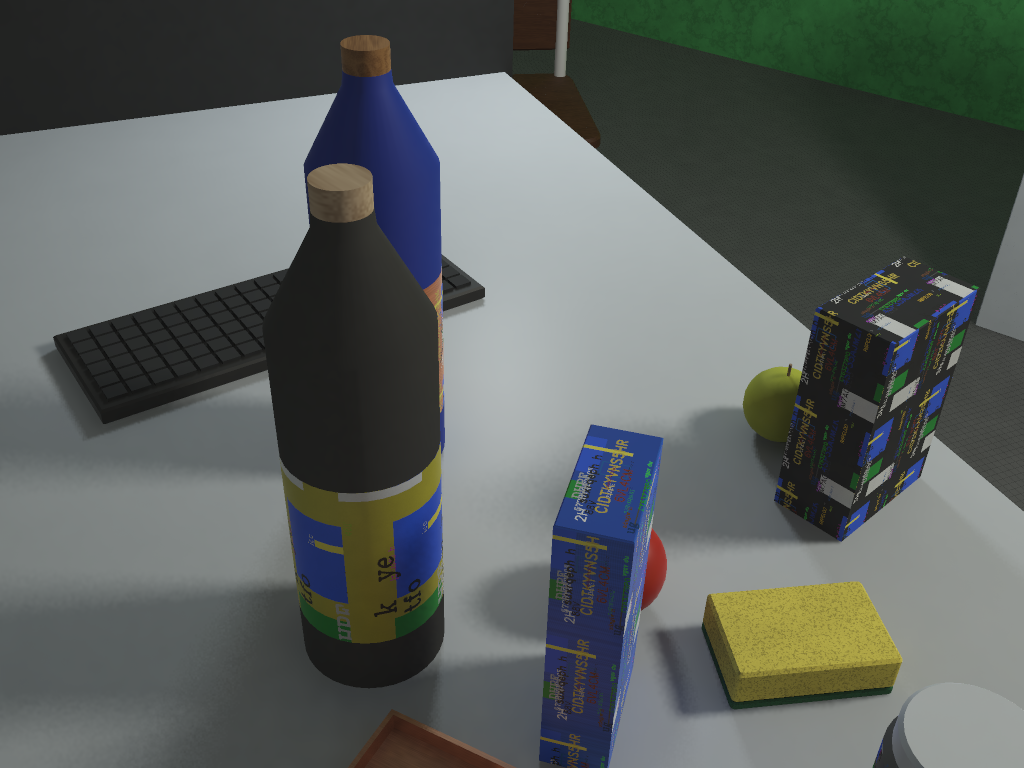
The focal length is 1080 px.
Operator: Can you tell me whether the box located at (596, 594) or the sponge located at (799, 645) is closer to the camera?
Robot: The box
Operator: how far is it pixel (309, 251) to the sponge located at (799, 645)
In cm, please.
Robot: Roughly 36.8 cm
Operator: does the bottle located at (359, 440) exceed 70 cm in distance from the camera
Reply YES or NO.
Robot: NO
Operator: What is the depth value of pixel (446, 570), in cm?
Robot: Roughly 72.5 cm
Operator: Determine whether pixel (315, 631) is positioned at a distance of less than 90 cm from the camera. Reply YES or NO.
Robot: YES
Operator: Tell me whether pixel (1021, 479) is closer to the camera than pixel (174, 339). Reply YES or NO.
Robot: NO
